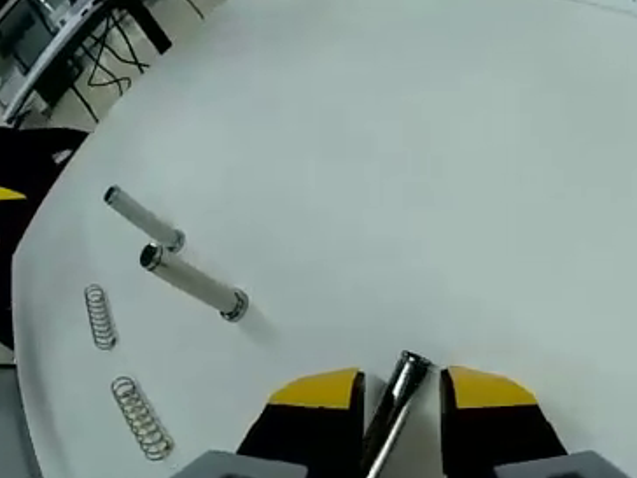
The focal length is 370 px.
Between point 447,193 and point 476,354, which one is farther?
point 447,193

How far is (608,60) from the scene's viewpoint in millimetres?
146

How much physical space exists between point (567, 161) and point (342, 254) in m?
0.111

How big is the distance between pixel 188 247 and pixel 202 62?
0.893 feet

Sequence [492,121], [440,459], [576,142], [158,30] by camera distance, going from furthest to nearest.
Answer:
[158,30], [492,121], [576,142], [440,459]

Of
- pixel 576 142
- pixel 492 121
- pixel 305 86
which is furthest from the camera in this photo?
pixel 305 86

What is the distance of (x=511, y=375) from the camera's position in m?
0.109

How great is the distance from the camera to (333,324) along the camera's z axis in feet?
0.497

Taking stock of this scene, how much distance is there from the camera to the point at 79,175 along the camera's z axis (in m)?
0.406

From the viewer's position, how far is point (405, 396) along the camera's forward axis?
117 mm

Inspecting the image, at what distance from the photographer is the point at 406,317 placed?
5.44 inches

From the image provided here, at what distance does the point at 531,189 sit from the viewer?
0.137m

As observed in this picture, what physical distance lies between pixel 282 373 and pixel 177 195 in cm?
16.2

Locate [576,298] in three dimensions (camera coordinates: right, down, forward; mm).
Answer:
(91, 24, 109)

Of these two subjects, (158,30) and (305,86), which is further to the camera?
(158,30)

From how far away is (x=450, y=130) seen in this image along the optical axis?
17.3 cm

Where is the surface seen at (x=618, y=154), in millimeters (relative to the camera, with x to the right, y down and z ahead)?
(132, -36, 122)

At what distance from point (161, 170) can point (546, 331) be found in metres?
0.291

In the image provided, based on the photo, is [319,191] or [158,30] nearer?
[319,191]

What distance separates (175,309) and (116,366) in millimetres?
66

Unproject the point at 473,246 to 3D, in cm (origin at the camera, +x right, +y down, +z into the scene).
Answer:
(6.1, 0.3, 13.9)

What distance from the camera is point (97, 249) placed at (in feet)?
0.933

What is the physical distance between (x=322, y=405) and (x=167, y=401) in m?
0.126
